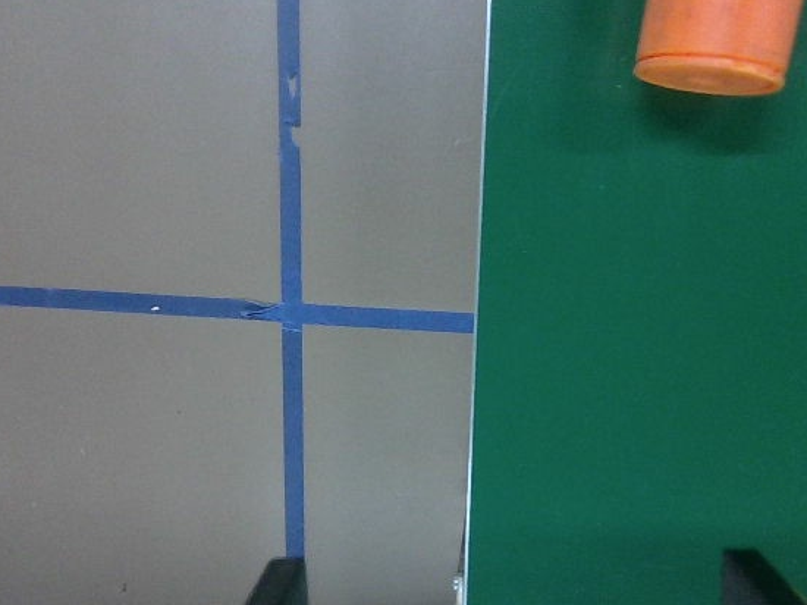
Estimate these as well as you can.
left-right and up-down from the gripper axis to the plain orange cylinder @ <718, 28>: right: 6 centimetres / up: 14 centimetres
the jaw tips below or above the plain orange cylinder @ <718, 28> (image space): below
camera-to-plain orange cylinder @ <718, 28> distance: 20 centimetres
